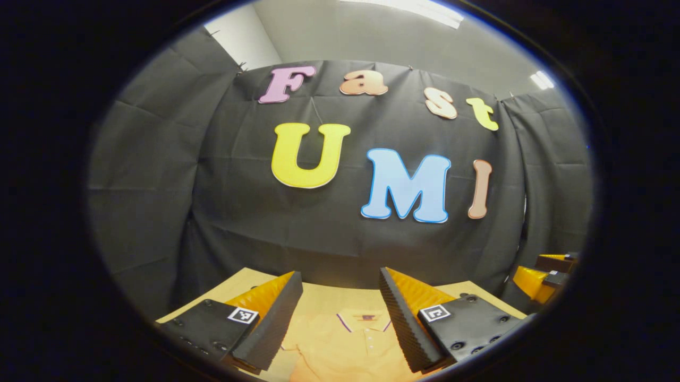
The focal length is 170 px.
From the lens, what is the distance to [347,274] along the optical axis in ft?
2.20

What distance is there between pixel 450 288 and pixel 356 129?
1.02m

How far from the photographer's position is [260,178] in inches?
28.83

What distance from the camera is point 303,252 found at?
0.69 meters

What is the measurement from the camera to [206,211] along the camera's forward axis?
0.74 meters

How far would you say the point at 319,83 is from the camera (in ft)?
2.50

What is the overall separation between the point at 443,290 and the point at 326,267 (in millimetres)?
609

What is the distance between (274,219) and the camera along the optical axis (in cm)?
71.5

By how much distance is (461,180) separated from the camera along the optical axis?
66.9cm

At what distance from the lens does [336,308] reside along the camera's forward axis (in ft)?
1.64

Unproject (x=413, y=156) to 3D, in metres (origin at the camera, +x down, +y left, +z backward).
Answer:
(-0.193, -0.329, -0.695)

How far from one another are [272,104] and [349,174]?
63.3 centimetres

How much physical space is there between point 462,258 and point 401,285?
841 mm

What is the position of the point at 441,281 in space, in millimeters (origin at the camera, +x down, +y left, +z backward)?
(507, -513, -640)

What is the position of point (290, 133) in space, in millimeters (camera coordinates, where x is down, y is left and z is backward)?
(-327, 238, -742)

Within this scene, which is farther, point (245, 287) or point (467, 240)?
point (467, 240)

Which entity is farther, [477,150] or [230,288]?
[477,150]

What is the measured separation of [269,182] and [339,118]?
1.544ft

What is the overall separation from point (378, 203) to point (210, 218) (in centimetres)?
88.3

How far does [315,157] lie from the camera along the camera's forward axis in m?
0.73
